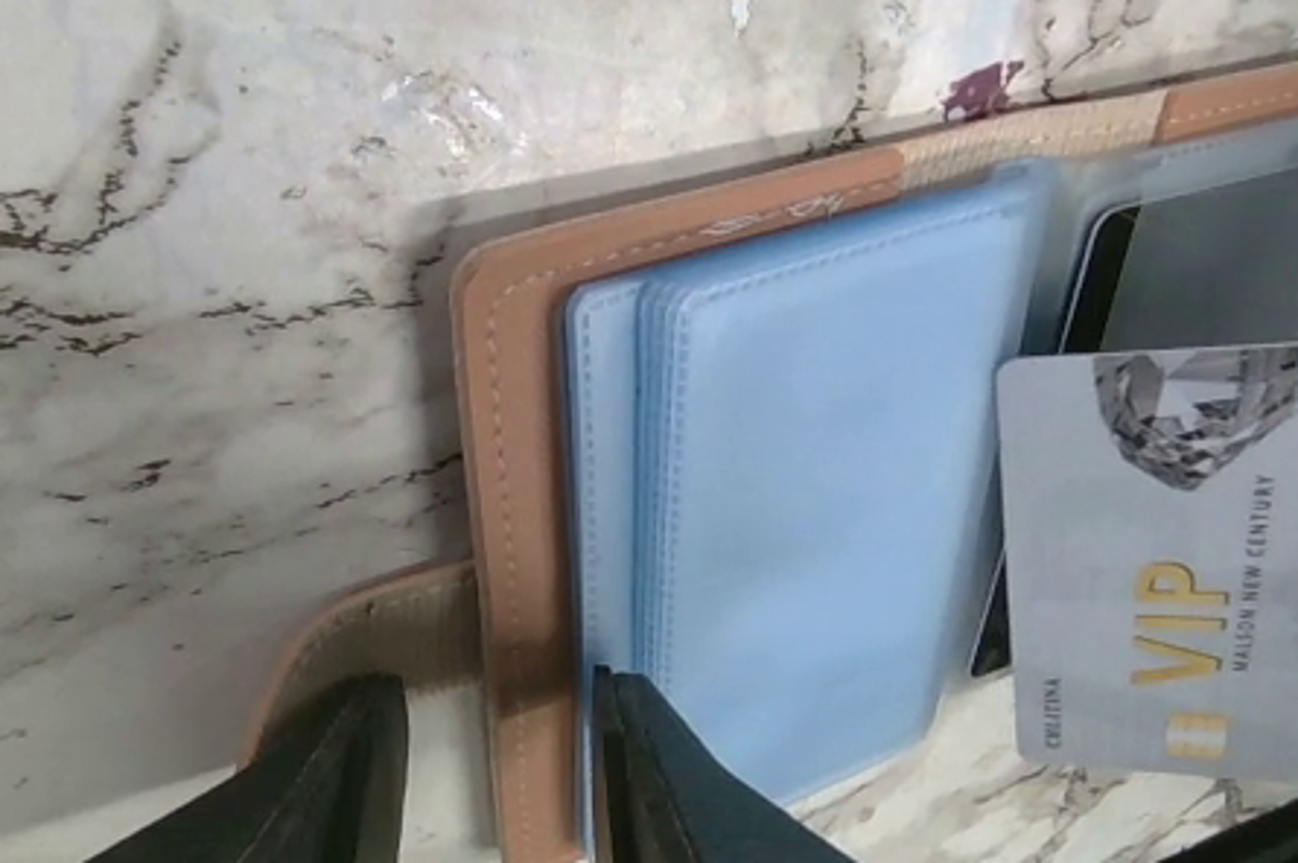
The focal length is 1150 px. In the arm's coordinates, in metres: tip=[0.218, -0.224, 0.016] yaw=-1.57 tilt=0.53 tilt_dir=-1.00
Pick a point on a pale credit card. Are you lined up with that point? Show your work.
Pale credit card: pixel (1200, 497)
Going straight down, the gripper lands at: (492, 695)
Offset right in the image ~ 0.097 m
Offset up in the image ~ 0.018 m
Image right, in the arm's axes = (cos(yaw), sin(yaw)) = (cos(-1.57), sin(-1.57)) = (0.001, -1.000)
Image up, in the arm's axes = (-sin(yaw), cos(yaw)) = (1.000, 0.001)
Move = offset right * image right + offset up * image up = 0.097 * (0.001, -1.000) + 0.018 * (1.000, 0.001) = (0.018, -0.097) m
New position = tip + move = (0.218, -0.224) + (0.018, -0.097) = (0.236, -0.321) m
Distance to move = sqrt(0.018**2 + (-0.097)**2) = 0.099 m
Lined up (within 0.02 m)? 0.099 >= 0.02, so no
